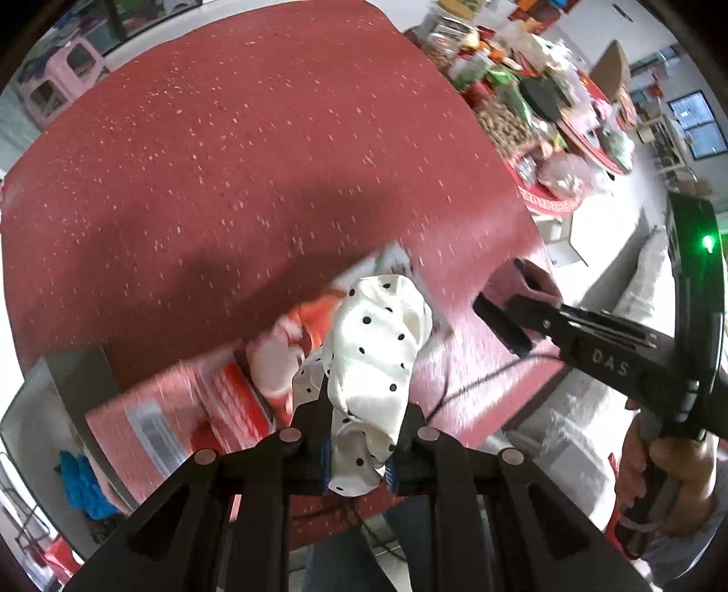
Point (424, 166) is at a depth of 28 centimetres.
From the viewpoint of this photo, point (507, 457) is 6 centimetres away.
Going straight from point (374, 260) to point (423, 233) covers 11 centimetres.
